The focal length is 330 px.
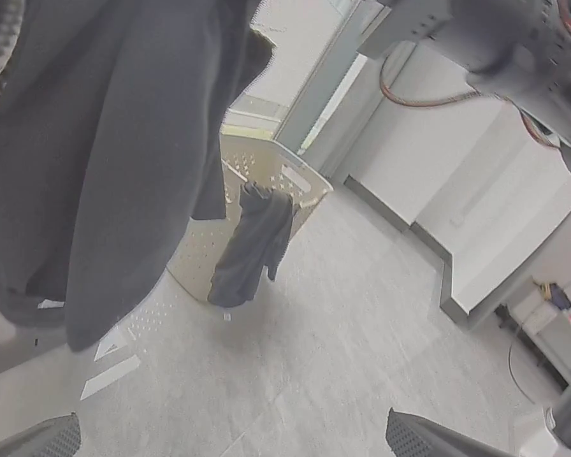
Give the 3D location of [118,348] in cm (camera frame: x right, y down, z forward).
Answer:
(-32.6, 23.9, 57.6)

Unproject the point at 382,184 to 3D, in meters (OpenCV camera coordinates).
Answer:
(0.704, -0.320, 2.411)

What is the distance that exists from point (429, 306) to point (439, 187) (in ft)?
3.11

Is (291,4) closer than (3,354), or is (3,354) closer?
(3,354)

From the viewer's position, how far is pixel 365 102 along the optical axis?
204.6 cm

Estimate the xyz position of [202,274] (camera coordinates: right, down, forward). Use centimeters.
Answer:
(-19.4, 10.8, 75.6)

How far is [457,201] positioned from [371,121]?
2.927ft

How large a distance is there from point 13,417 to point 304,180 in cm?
90.3

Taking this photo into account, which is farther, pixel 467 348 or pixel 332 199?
pixel 332 199

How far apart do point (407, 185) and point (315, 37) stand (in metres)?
1.19

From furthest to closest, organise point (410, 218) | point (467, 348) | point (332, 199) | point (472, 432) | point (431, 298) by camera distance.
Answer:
point (410, 218)
point (332, 199)
point (431, 298)
point (467, 348)
point (472, 432)

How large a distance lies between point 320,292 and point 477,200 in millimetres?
1838

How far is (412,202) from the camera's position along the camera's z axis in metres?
2.37

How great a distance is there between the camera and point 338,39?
5.971ft

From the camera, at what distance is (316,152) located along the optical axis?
2211 mm

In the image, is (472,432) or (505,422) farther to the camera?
(505,422)

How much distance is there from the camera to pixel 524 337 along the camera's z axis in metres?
2.20

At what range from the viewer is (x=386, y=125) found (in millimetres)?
2277

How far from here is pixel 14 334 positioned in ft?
1.20

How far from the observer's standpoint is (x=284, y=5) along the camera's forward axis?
4.343 ft

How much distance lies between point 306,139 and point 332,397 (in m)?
1.64

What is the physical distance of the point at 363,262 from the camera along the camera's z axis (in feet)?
5.32

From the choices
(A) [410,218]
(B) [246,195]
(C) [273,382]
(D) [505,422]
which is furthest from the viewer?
(A) [410,218]
